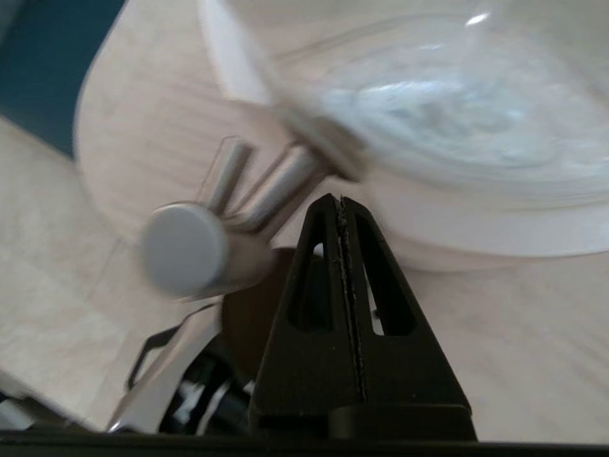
Depth-wise, of the spot at pixel (x=19, y=62) and the spot at pixel (x=448, y=294), the nearer is the spot at pixel (x=448, y=294).
From where the picture was taken, the spot at pixel (x=202, y=342) is about 94 cm away.
From where the picture was taken, the spot at pixel (x=110, y=307) is about 132 cm away.
